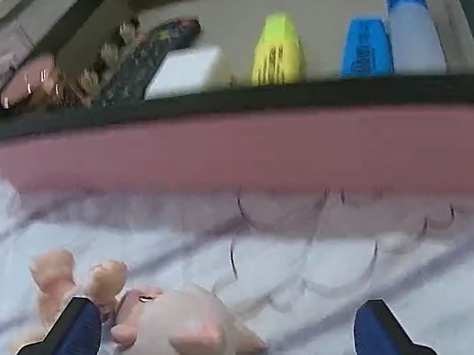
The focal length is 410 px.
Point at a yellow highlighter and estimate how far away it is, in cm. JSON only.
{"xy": [279, 54], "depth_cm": 21.3}
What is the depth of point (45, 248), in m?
0.213
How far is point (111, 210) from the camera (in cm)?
21.2
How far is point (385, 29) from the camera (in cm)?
21.6
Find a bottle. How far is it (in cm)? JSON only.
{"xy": [412, 33], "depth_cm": 17.7}
